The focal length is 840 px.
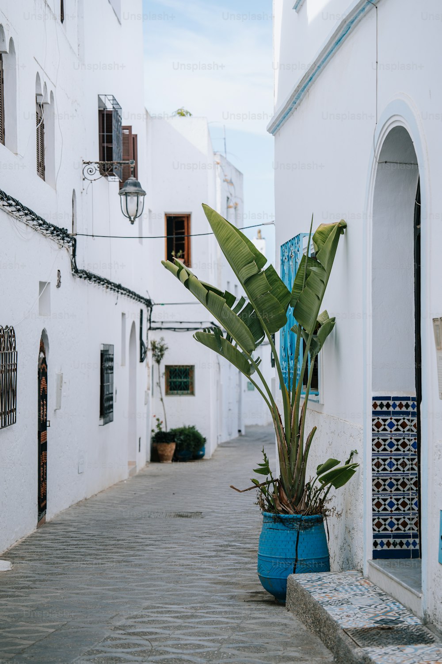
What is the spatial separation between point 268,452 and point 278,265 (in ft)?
46.0

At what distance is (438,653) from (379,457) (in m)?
1.81

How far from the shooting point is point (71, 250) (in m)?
11.8

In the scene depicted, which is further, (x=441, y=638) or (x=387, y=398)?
(x=387, y=398)

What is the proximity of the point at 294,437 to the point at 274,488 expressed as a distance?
417 mm

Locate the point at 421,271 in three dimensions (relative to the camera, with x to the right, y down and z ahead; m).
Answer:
(1.20, -0.36, 5.01)

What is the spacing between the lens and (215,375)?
24.2 metres

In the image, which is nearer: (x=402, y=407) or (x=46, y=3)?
(x=402, y=407)

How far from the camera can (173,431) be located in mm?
20969

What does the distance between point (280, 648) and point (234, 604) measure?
1251mm

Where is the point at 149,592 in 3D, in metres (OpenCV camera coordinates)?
(-0.57, 2.05, 6.62)

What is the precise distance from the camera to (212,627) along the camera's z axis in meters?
5.42

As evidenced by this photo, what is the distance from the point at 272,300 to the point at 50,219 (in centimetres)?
520

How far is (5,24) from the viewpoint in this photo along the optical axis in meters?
8.55

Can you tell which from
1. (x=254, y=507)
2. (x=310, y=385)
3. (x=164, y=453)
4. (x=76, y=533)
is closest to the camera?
(x=310, y=385)

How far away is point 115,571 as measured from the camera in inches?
296

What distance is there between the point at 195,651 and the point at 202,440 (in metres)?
16.3

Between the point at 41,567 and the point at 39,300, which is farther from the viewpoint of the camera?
the point at 39,300

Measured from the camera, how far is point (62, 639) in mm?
5172

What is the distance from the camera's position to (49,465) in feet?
34.9

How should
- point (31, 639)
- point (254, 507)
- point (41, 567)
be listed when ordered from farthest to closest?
point (254, 507) > point (41, 567) > point (31, 639)

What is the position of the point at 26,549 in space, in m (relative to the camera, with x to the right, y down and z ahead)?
(-2.00, 2.23, 8.62)

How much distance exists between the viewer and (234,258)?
6164mm
